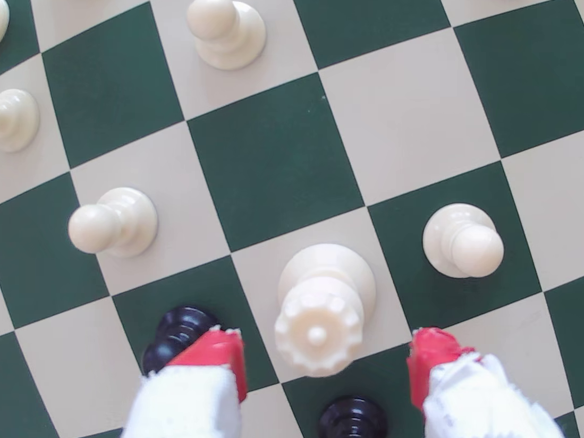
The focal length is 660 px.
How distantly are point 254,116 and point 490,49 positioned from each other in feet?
0.214

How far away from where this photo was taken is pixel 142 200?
171 mm

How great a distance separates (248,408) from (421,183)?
7.7 centimetres

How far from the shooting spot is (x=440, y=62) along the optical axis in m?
0.165

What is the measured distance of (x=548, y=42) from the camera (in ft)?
0.532

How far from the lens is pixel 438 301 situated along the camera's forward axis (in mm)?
168

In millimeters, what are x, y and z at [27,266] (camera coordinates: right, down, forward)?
(-79, 14, 179)

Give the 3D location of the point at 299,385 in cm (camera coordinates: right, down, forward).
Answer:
(0.2, 4.5, 17.3)

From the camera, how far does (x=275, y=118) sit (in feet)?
0.558

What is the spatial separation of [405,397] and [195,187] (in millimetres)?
79

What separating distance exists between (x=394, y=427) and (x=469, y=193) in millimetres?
67

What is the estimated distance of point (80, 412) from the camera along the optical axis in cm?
18.0

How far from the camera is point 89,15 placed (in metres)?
0.174

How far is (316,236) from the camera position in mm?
171
